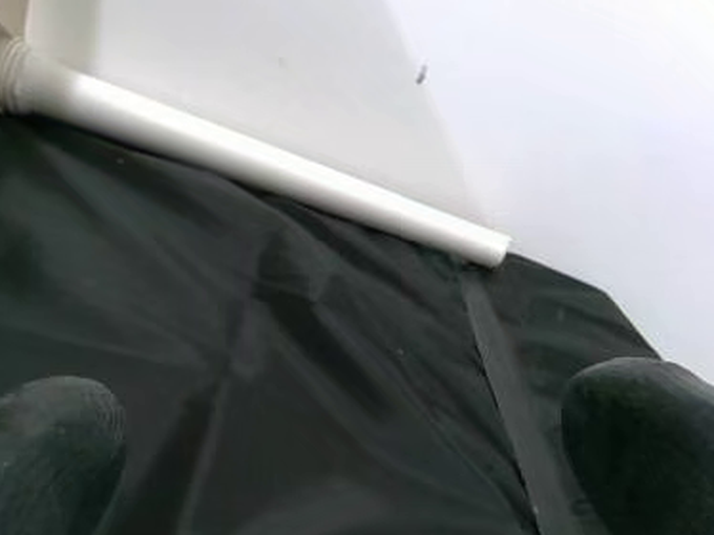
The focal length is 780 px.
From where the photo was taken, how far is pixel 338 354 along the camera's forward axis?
1.055 feet

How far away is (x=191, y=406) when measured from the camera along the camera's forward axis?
0.796 ft

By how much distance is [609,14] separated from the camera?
19.34 inches

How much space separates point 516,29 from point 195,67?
0.663 feet

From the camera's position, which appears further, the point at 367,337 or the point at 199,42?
the point at 199,42

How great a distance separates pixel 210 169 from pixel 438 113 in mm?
150

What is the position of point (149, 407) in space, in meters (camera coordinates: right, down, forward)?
(-0.065, 0.044, 0.233)

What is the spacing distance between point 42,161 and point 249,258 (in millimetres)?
133

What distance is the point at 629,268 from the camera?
1.762 ft

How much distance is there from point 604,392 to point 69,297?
8.96 inches

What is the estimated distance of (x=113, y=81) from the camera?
49.9 centimetres

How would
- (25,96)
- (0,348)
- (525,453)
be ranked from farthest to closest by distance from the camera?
(25,96), (525,453), (0,348)

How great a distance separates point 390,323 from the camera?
37.8 cm

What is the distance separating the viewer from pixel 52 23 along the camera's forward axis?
488mm

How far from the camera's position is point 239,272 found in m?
0.356

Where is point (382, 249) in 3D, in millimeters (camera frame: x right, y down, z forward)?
(14, -10, 468)

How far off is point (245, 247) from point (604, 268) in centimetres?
26.8

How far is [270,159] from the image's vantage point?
0.485 m

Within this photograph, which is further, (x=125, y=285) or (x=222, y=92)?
(x=222, y=92)

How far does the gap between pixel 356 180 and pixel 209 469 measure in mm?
308

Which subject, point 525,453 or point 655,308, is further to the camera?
point 655,308

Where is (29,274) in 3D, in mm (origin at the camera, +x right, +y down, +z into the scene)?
(-125, 2, 283)

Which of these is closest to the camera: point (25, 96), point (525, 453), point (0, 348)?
point (0, 348)
